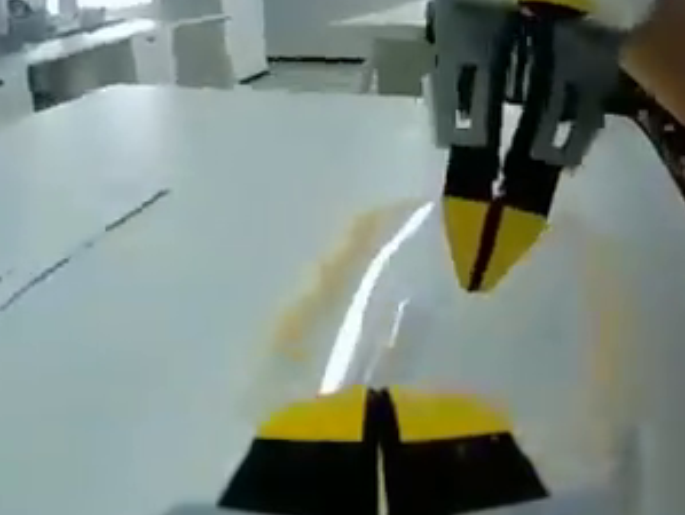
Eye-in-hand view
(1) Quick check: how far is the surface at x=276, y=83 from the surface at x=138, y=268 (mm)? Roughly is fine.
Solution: 3931 mm
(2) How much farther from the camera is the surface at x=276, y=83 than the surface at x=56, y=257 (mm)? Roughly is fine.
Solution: 3589 mm
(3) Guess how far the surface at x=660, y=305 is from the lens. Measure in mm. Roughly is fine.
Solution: 302 mm
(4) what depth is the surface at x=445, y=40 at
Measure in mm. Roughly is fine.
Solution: 176 mm
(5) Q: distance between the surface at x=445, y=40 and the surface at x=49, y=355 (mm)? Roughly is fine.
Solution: 319 mm
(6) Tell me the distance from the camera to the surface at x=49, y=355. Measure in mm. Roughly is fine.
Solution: 292 mm
